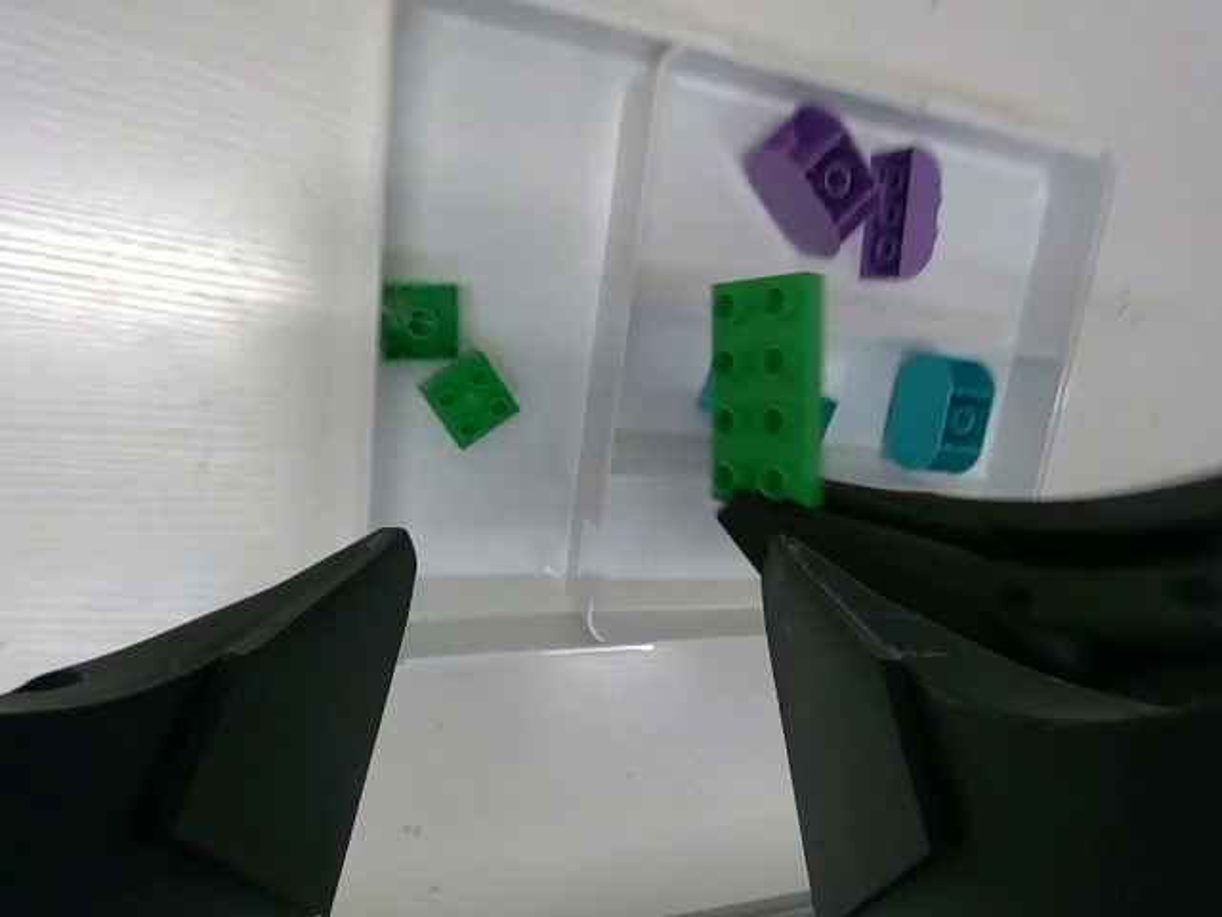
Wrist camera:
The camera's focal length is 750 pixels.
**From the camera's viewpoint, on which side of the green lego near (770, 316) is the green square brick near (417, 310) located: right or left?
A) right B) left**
B

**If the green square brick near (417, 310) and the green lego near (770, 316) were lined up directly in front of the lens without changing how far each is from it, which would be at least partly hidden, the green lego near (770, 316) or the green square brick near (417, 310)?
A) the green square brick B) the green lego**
A

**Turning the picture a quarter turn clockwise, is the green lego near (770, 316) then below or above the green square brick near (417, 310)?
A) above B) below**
B

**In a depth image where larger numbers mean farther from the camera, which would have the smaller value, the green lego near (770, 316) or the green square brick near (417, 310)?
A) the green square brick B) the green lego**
B

